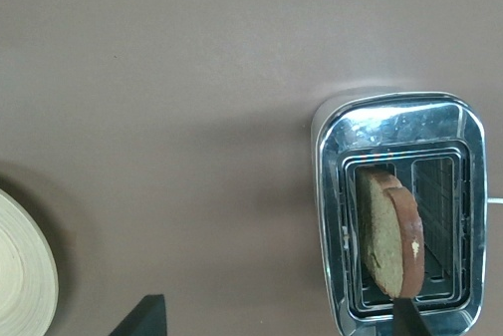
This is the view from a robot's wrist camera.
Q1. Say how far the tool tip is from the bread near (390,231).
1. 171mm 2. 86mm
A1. 1

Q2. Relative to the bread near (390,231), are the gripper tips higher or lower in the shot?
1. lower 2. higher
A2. 1

